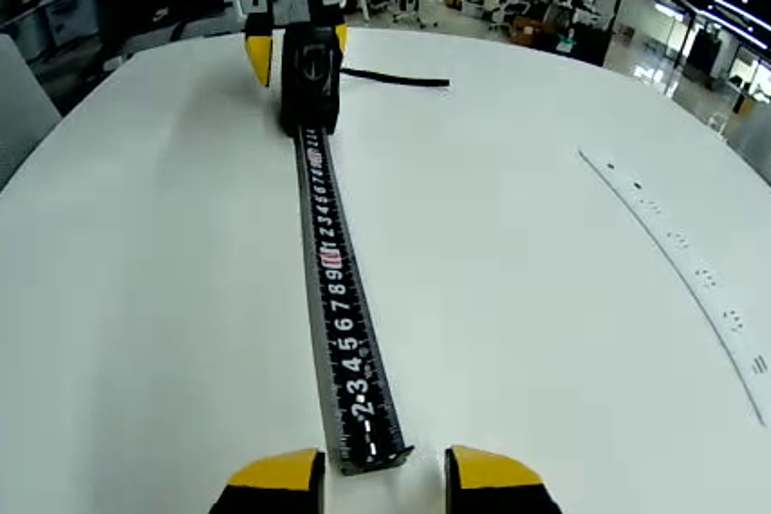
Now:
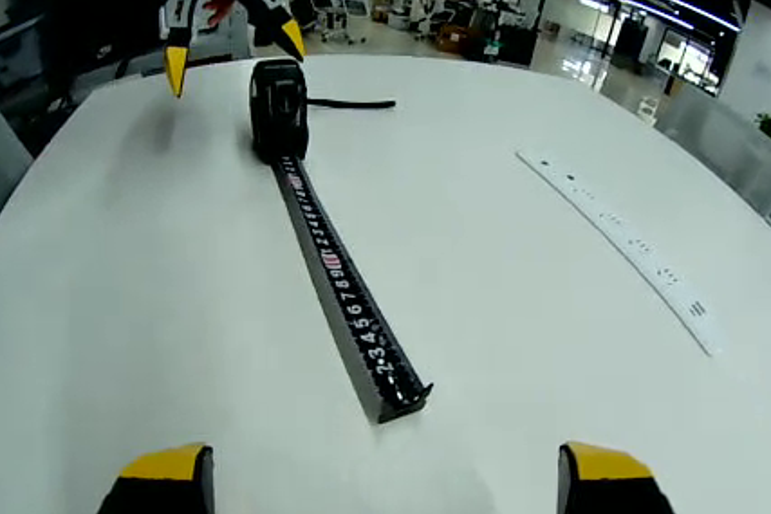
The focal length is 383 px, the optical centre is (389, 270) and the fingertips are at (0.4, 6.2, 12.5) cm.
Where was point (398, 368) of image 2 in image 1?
[379, 413]
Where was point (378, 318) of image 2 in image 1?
[369, 340]
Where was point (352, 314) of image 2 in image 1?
[339, 331]
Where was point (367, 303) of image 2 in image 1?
[361, 319]
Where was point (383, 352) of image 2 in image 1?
[366, 387]
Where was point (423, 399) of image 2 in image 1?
[402, 457]
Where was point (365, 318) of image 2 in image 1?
[354, 337]
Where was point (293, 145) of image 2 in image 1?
[320, 116]
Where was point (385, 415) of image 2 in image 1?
[350, 470]
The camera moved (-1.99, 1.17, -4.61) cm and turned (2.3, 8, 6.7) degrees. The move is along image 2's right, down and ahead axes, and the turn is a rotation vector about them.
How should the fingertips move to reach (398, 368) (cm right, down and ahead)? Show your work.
Same point in image 1: (379, 413)
Lens distortion: small
Corrected for the turn = (379, 413) rotated by (-2.3, -8, -6.7) degrees = (343, 436)
Parallax in y = 436 - 368 = 68 px
Pixels from centre = 436 - 270 = 166 px
Depth = (focal length * move down - pixels from centre * move ahead) / parallax = (383 * 1.17 - 166 * (-4.61)) / 68 = (448.11 - (-765.26)) / 68 = 1213.37 / 68 = 17.8 cm
Right of the camera = (x - centre x) * depth / focal length = (398 - 389) * 17.8 / 383 = 0.4 cm
Down from the camera = (y - centre y) * depth / focal length = (368 - 270) * 17.8 / 383 = 4.6 cm
From the fingertips = (right, down, depth) - fingertips = (0.4, 4.6, 17.8) - (0.4, 6.2, 12.5) = (0.0, -1.6, 5.3) cm
Would the fingertips close on that exact spot? no
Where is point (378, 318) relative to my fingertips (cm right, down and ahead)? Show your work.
Same point in image 1: (369, 340)
Lens distortion: small
Corrected for the turn = (369, 340) rotated by (-2.3, -8, -6.7) degrees = (324, 362)
Parallax in x = 324 - 378 = -54 px
Pixels from centre = 324 - 389 = -65 px
Depth = (focal length * move right - pixels from centre * move ahead) / parallax = (383 * (-1.99) - (-65) * (-4.61)) / (-54) = (-762.17 - 299.65) / (-54) = -1061.82 / (-54) = 19.7 cm
Right of the camera = (x - centre x) * depth / focal length = (378 - 389) * 19.7 / 383 = -0.6 cm
Down from the camera = (y - centre y) * depth / focal length = (318 - 270) * 19.7 / 383 = 2.5 cm
From the fingertips = (right, down, depth) - fingertips = (-0.6, 2.5, 19.7) - (0.4, 6.2, 12.5) = (-1.0, -3.7, 7.2) cm
Would the fingertips close on that exact spot? no
